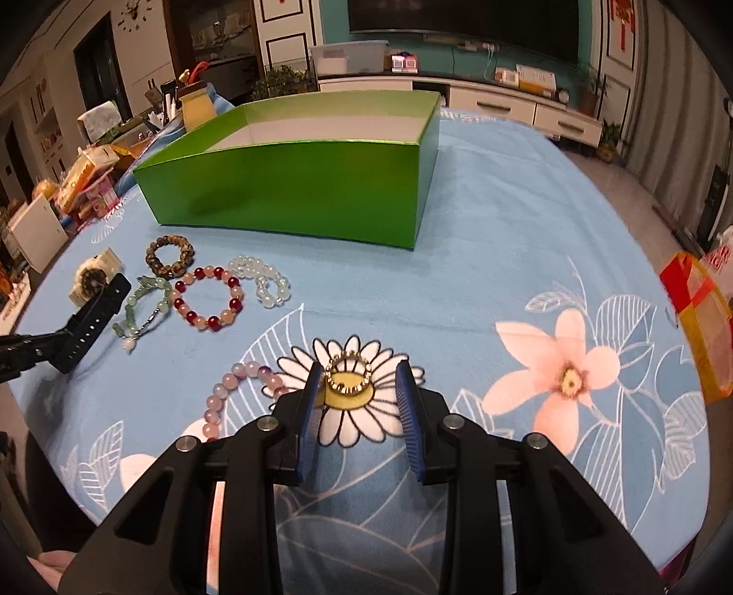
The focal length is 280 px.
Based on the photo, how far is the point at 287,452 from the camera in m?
0.068

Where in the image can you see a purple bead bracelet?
[229, 394]

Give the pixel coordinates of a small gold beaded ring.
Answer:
[348, 375]

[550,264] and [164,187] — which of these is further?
[164,187]

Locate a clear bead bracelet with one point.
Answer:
[264,279]

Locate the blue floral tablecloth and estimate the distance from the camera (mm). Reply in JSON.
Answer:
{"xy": [504, 238], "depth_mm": 189}

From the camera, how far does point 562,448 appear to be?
9.4 cm

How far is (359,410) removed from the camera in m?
0.120

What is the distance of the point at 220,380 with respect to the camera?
13.2cm

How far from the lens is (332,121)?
0.308 meters

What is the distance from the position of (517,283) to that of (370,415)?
12.2cm

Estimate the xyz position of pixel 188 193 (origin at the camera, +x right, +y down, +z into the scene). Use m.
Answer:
(-0.150, -0.090, 0.197)

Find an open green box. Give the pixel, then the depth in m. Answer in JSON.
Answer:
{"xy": [293, 192], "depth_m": 0.173}

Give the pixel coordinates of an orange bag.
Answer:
(701, 321)

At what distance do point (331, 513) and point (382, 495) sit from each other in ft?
0.074

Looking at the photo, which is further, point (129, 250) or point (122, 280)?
point (129, 250)

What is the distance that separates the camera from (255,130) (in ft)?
1.114

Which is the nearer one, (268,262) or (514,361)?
(514,361)

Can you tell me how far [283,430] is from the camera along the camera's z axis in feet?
0.248

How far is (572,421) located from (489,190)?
0.212m

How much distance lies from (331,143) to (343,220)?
5.5 centimetres

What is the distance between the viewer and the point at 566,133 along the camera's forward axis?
133.0 centimetres

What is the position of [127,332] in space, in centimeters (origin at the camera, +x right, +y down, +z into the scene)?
(-17.5, 2.5, 15.4)
